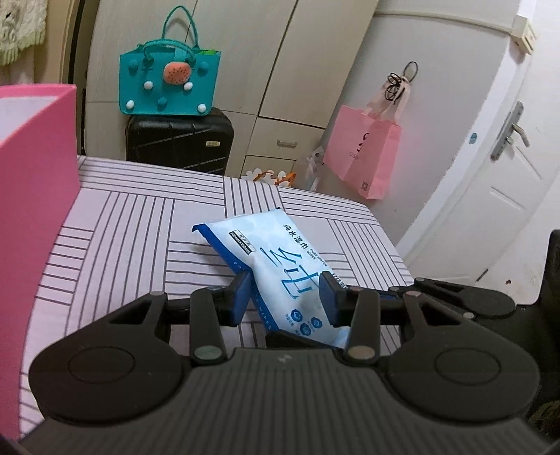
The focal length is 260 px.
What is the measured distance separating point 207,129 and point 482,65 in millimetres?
860

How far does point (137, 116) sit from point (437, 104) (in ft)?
3.02

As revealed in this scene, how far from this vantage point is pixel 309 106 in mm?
1082

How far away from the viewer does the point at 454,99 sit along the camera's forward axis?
58.5 cm

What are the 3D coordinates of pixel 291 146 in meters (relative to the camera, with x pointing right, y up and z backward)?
(0.043, 0.324, -1.199)

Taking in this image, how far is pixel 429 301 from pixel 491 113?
758mm

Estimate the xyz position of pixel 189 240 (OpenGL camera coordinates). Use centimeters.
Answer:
(-8.3, -2.2, -22.3)

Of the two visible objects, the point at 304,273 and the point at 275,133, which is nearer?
the point at 304,273

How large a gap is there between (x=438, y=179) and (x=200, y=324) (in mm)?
762

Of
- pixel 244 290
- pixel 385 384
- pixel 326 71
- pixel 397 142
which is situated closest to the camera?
pixel 385 384

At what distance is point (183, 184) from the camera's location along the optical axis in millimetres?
283

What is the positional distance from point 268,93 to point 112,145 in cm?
66.7

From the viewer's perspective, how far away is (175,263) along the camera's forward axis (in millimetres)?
199

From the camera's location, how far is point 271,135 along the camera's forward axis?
111.9 cm

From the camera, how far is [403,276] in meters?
0.29

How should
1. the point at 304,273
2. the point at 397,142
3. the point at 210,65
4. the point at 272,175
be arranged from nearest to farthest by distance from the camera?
the point at 304,273 < the point at 210,65 < the point at 397,142 < the point at 272,175

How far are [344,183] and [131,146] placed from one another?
2.581 feet

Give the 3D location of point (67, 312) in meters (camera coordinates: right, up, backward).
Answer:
(-0.150, -0.067, -0.126)

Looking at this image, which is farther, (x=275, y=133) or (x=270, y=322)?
(x=275, y=133)

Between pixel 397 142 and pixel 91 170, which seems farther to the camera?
pixel 397 142

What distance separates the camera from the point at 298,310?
0.15 m

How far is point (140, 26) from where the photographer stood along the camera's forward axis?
604 mm

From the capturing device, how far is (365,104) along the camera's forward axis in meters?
0.96
